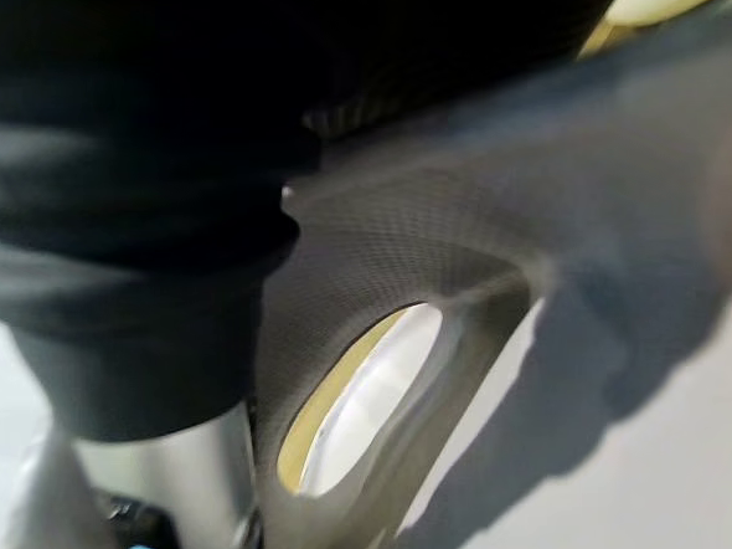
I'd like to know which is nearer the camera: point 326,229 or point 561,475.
point 326,229

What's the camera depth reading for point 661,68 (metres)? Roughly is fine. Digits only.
0.07

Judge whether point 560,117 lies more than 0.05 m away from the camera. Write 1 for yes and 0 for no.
1

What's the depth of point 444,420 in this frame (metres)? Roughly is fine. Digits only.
0.12

